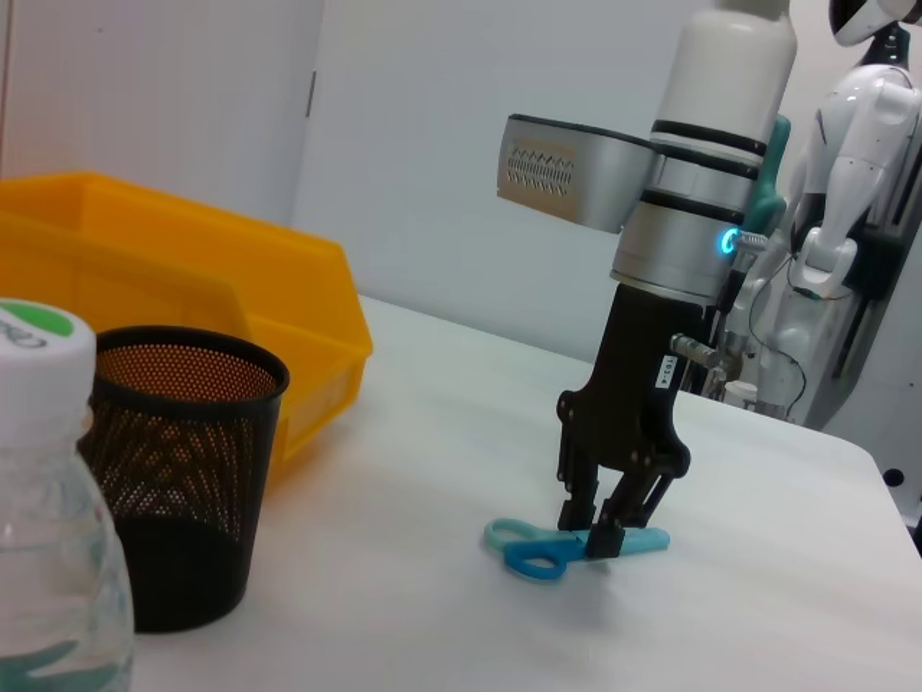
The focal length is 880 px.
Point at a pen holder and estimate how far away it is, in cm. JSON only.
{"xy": [177, 446], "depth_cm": 33.3}
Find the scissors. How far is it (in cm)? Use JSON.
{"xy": [523, 544], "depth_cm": 47.4}
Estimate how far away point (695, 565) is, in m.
0.512
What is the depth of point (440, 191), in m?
0.869
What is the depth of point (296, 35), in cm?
81.2
